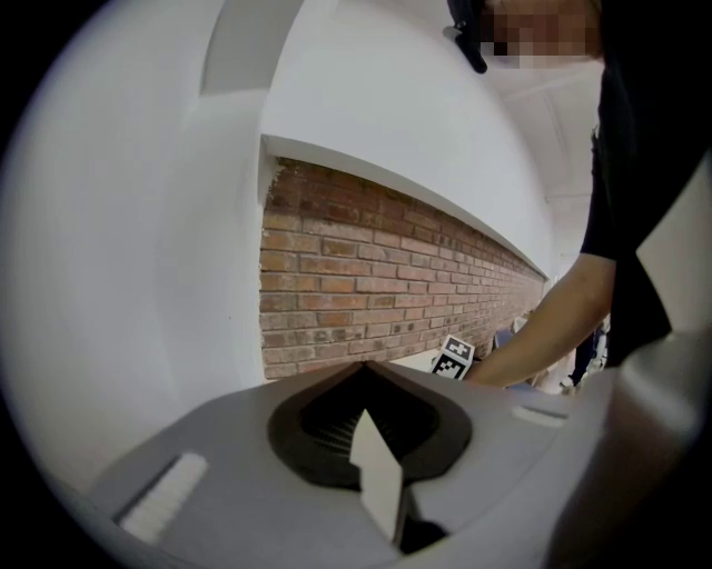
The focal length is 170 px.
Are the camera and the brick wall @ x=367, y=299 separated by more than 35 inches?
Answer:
no
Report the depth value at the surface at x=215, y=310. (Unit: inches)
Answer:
about 8.4 inches
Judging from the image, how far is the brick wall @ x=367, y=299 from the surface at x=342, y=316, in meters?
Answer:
about 0.111 meters
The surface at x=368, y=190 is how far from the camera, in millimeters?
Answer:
about 541 millimeters
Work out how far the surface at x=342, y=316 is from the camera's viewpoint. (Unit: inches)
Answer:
about 22.3 inches
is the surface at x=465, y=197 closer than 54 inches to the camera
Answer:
yes
